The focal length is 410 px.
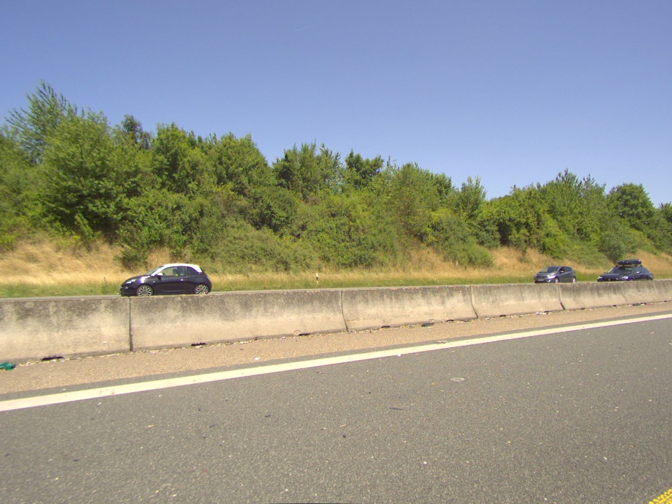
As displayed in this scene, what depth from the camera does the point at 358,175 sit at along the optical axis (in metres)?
49.9

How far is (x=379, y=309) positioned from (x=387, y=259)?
1144 inches

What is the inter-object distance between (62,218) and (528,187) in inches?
2144

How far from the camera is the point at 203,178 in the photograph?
118 ft

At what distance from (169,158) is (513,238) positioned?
41.6 m

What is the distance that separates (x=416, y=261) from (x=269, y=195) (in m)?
15.3

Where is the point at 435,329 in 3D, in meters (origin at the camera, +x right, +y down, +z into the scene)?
(1.98, 1.49, 8.38)

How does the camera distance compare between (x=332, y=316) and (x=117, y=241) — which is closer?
(x=332, y=316)

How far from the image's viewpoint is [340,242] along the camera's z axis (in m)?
34.9

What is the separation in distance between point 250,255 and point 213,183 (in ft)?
22.8

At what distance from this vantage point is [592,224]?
6435 centimetres

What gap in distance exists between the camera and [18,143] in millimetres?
30756

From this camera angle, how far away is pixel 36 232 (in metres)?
24.7

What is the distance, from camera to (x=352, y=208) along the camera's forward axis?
124ft

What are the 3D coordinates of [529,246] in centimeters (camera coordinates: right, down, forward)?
(2517, -69, 5531)

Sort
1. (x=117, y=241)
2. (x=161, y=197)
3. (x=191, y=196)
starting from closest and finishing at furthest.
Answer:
1. (x=117, y=241)
2. (x=161, y=197)
3. (x=191, y=196)

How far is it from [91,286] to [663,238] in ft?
321

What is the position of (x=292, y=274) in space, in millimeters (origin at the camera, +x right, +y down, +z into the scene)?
(-2923, 1457, 27304)

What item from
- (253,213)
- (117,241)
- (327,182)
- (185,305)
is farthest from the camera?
(327,182)

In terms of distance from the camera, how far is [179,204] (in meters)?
30.0

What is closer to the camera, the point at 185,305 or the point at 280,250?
the point at 185,305

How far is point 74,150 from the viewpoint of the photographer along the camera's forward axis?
25.0m

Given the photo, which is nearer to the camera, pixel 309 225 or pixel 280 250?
pixel 280 250
